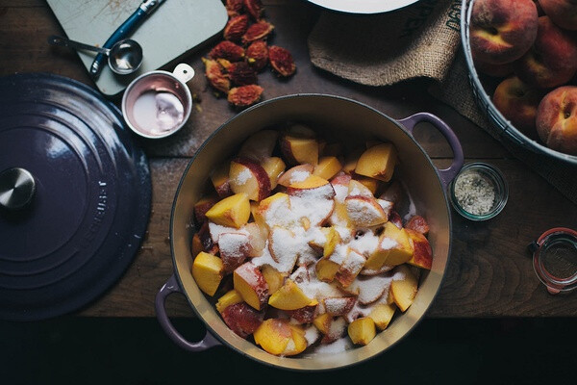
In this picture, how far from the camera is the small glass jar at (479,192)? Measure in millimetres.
around 951 millimetres
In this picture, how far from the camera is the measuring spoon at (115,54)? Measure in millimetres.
around 944 millimetres
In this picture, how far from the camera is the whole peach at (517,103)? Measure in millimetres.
around 879 millimetres
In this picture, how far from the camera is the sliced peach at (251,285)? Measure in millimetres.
around 847 millimetres
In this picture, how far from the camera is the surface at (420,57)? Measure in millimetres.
around 934 millimetres
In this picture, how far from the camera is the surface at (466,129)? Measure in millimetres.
around 956 millimetres
